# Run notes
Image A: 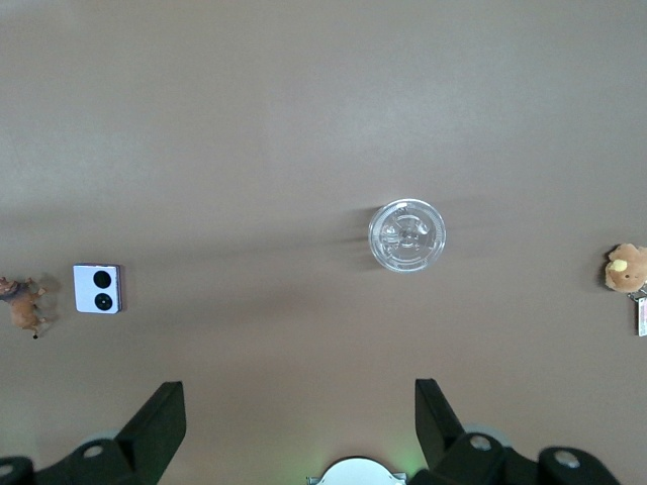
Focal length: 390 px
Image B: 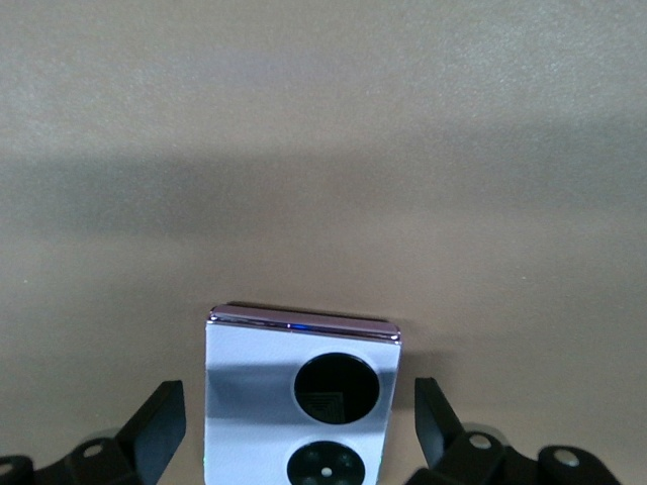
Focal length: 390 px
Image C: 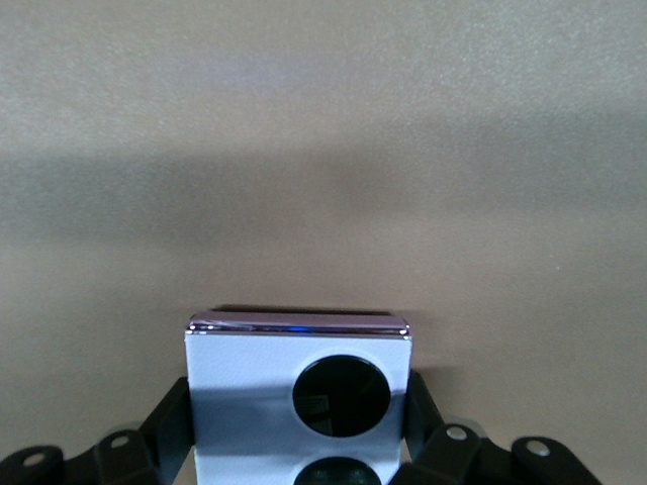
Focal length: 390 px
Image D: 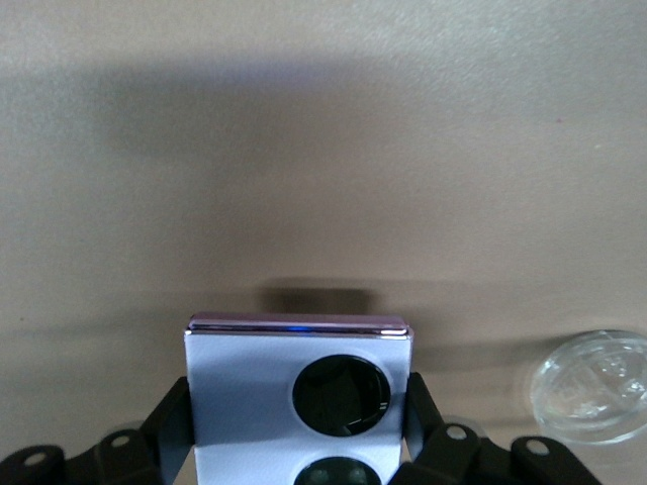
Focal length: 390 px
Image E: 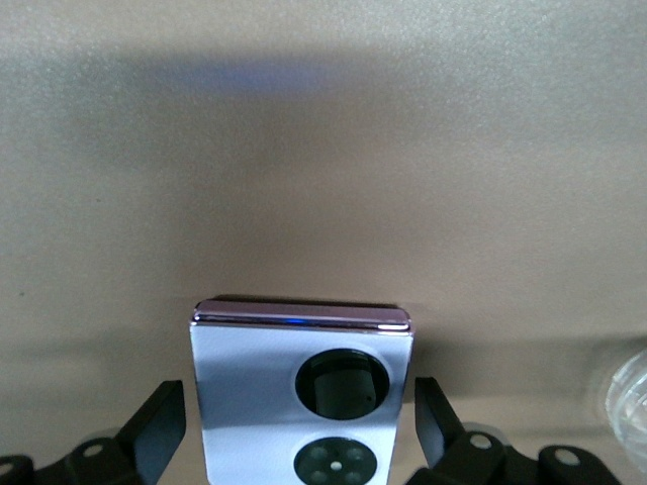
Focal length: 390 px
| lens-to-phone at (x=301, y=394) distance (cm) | 13.0 |
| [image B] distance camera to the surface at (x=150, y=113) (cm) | 13.6 |
